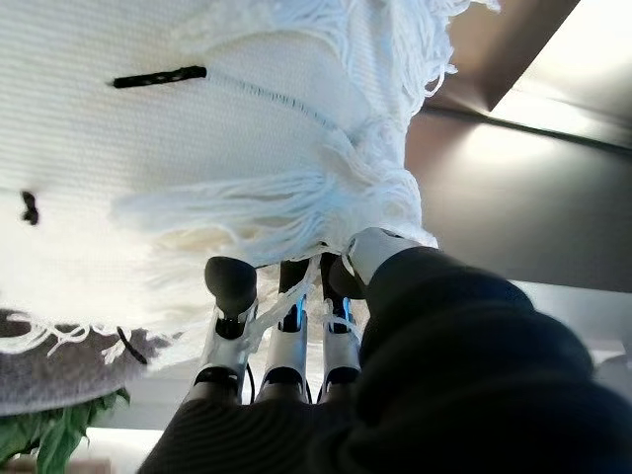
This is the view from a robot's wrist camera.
What's the distance from my viewpoint to the fringe near (297, 197)?
A) 14 cm
B) 24 cm
A)
In this picture, how far from the camera is pixel (389, 149)?
A) 100 cm
B) 27 cm
C) 14 cm
D) 52 cm
C)
Straight-line distance, the fringe near (297, 197) to pixel (258, 183)?
A) 2 cm
B) 4 cm
A)
